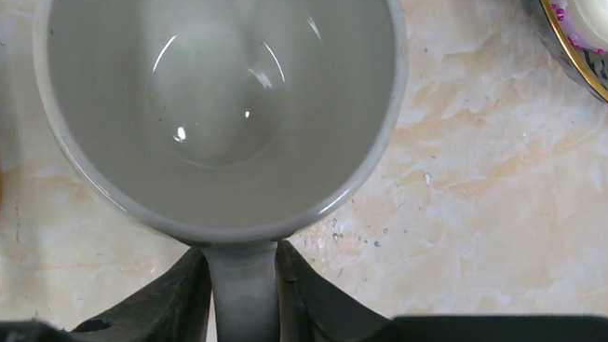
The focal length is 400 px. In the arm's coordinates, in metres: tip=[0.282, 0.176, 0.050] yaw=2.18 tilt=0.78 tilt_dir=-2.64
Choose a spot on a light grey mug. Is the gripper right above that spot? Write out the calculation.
Light grey mug: at (223, 69)
Spot straight below the gripper: (244, 246)
Error right in the image ≈ -0.007 m
Error up in the image ≈ 0.067 m
Image right, in the arm's axes = (cos(yaw), sin(yaw)) = (cos(2.18), sin(2.18)) = (-0.572, 0.820)
Image up, in the arm's axes = (-sin(yaw), cos(yaw)) = (-0.820, -0.572)
Move = error right × image right + error up × image up = -0.007 × (-0.572, 0.820) + 0.067 × (-0.820, -0.572) = (-0.051, -0.044) m
New position = tip + move = (0.282, 0.176) + (-0.051, -0.044) = (0.231, 0.132) m
Distance to move = √((-0.051)² + (-0.044)²) = 0.067 m
Lined up (within 0.02 m)? 0.067 ≥ 0.02, so no
